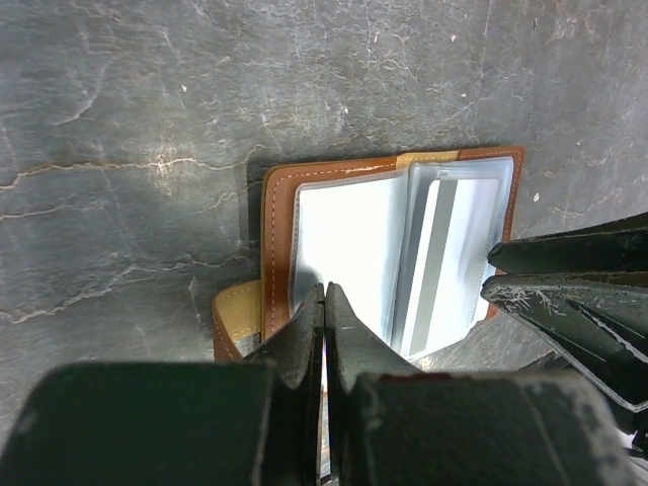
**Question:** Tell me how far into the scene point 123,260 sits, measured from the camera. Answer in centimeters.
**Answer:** 11.2 centimeters

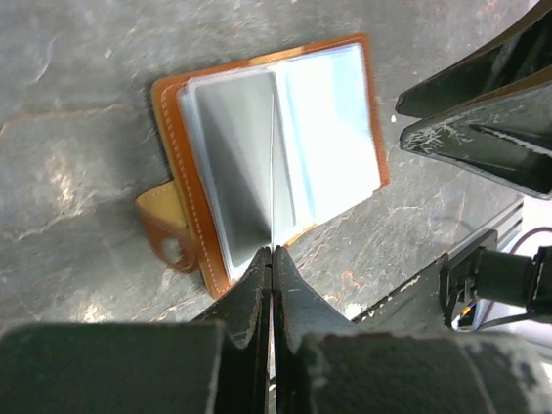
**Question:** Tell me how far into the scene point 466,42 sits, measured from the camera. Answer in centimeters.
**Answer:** 41.4 centimeters

